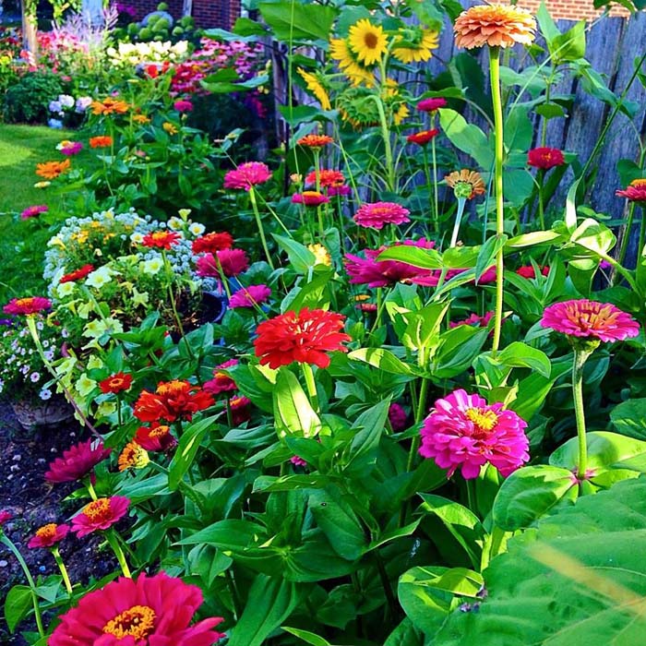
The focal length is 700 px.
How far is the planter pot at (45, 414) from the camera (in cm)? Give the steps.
Endpoints: (15, 416), (72, 409)
True size ≈ 20.0 cm
Size in the image = √((72 - 15)² + (416 - 409)²) = 57 px
Distance = focal length × true size / size in the image = 700 × 20.0 / 57 = 245.6 cm
